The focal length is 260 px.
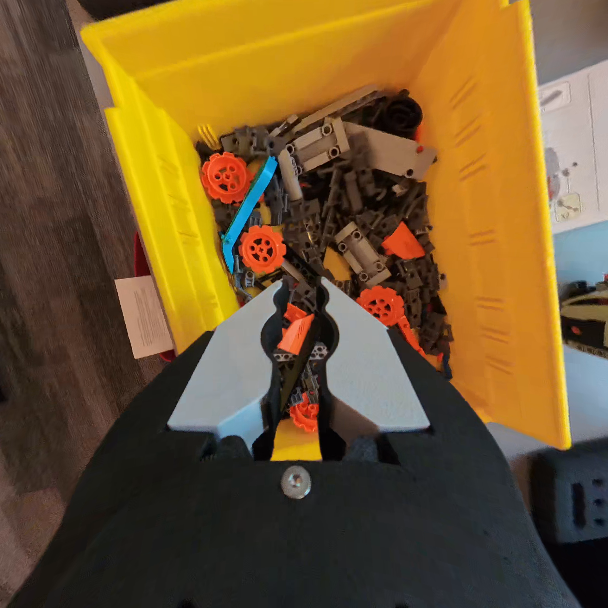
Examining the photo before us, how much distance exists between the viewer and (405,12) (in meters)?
0.14

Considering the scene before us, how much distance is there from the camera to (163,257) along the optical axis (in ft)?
0.47

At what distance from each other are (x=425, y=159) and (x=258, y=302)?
179 mm

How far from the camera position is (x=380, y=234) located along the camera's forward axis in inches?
8.78

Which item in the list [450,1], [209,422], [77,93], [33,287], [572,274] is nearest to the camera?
[209,422]

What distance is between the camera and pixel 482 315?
19.0cm

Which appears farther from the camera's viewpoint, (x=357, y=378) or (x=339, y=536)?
(x=357, y=378)

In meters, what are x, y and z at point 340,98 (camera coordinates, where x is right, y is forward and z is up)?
(0.029, 0.201, 0.162)

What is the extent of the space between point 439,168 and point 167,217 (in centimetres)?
20.0

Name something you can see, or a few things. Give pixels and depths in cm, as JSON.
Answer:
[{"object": "blue beam", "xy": [251, 204], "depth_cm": 20.2}, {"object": "yellow bin", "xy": [263, 66], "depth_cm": 15.8}, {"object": "orange panel", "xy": [403, 243], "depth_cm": 22.2}]

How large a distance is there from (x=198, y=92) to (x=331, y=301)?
0.545 feet

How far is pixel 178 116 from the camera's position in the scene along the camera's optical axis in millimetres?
178

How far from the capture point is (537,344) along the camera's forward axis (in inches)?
6.06

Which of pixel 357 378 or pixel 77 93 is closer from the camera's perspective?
pixel 357 378

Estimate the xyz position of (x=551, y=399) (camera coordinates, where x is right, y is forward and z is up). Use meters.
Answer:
(0.150, 0.155, -0.058)

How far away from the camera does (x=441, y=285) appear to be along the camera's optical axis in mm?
223

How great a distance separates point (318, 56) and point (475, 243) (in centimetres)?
16.1

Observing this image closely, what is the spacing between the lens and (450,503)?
0.05 meters
